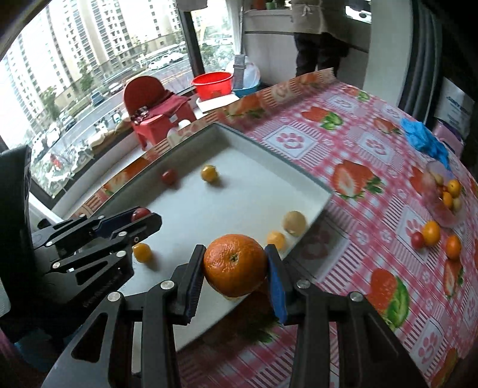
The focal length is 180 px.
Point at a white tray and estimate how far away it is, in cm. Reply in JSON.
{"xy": [261, 185], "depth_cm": 23.9}
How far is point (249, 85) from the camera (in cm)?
145.2
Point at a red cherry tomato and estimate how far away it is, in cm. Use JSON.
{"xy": [142, 212], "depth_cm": 16.7}
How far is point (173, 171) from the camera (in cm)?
25.4
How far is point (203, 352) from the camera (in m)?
0.14
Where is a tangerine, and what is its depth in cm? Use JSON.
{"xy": [234, 261], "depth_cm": 9.5}
